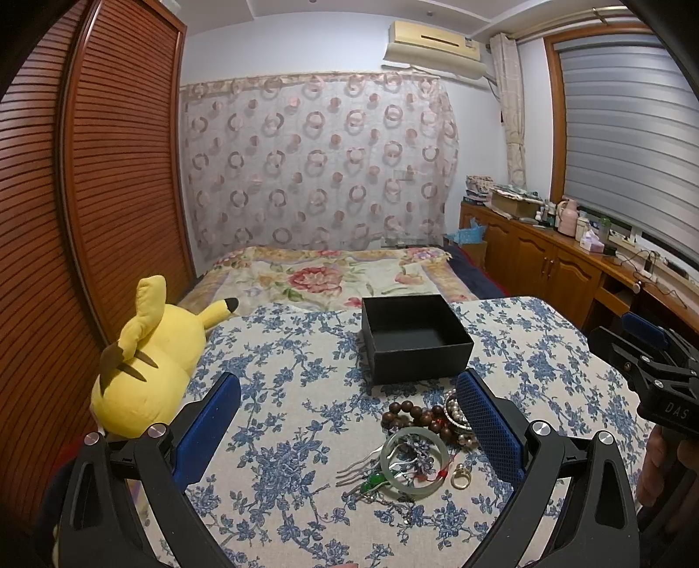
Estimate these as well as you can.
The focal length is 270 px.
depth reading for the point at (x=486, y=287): 46 inches
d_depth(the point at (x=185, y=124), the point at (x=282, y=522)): 55 inches
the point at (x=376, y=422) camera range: 11 inches
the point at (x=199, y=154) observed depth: 67 inches
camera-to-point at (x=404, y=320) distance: 17 inches
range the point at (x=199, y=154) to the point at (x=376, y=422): 91 inches
